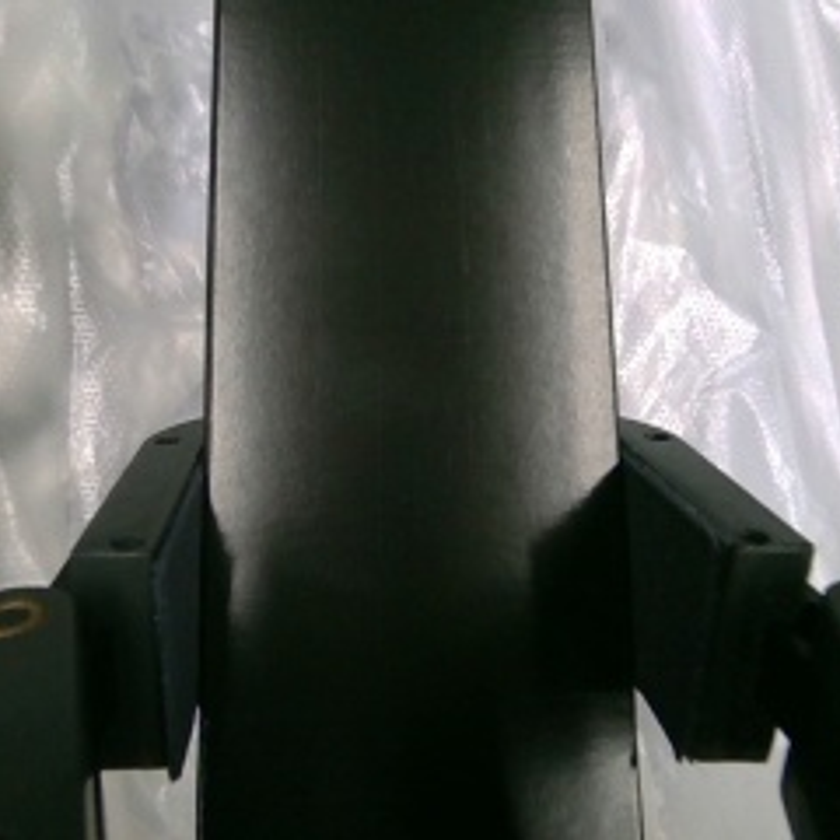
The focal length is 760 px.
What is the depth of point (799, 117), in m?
0.16
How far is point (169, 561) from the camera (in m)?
0.07
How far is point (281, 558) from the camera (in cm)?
8.1
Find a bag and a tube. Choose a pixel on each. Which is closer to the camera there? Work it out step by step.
Bag: at (827, 264), depth ≈ 14.9 cm
Tube: at (407, 351), depth ≈ 8.5 cm
Depths: 8.5 < 14.9
Answer: tube
